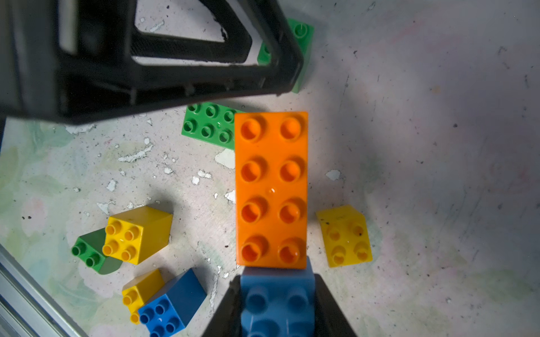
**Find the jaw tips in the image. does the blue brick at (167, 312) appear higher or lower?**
The blue brick at (167, 312) is lower in the image.

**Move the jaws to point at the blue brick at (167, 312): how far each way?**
Jog 8.8 cm to the left and 7.8 cm down.

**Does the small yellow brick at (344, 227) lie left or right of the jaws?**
The answer is right.

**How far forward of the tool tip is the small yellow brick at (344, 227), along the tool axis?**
4.6 cm in the pointing direction.

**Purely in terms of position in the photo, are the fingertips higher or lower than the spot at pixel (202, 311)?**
The fingertips are higher in the photo.

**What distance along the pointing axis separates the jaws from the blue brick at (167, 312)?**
The blue brick at (167, 312): 3.0 cm.

